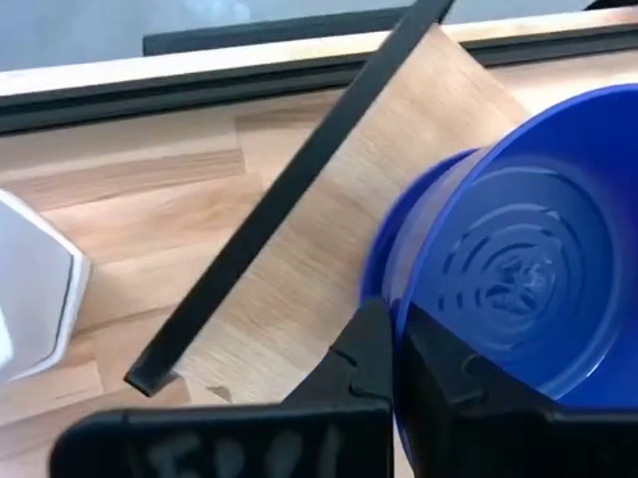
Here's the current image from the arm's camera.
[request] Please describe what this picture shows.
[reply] The picture shows a black gripper at the rim of a round blue container, above a wooden surface with a black-edged wooden panel and a partly visible white angular object.
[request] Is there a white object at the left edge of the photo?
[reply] Yes, a white object with angular sides is partly visible at the left edge.
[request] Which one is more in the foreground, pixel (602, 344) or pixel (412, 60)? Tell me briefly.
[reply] Pixel (602, 344) is nearer the lens.
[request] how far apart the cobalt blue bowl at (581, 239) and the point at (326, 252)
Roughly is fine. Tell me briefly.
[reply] They're about 102 millimeters apart.
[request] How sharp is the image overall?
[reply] Somewhat soft and slightly blurred.
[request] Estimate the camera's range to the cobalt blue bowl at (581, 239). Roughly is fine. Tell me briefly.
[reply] 145 millimeters.
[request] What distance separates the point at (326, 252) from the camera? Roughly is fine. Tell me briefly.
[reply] Maybe 193 millimeters.
